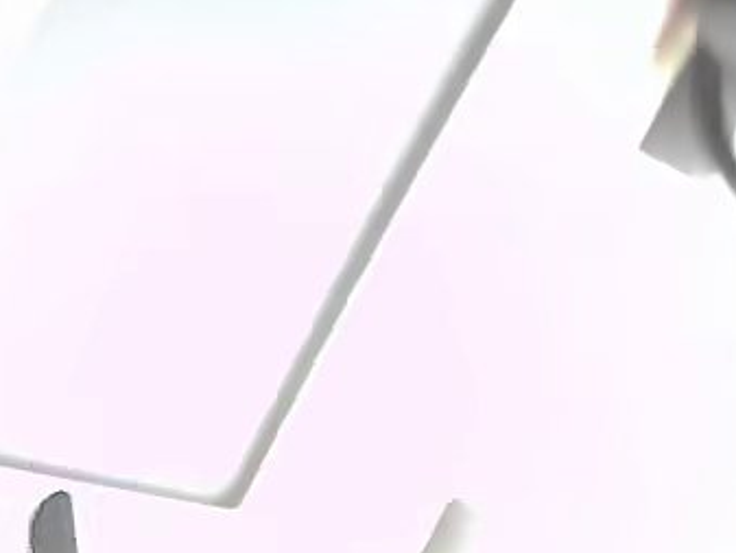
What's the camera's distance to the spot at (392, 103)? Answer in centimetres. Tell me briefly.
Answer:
Roughly 23.1 cm.
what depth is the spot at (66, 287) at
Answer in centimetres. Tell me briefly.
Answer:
Roughly 20.8 cm.
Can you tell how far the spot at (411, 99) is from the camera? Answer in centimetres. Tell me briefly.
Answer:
About 23.3 cm from the camera.
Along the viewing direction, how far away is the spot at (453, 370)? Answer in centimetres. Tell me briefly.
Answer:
It's 26.2 cm away.
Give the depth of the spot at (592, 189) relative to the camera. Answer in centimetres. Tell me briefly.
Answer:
Somewhere near 26.6 cm.
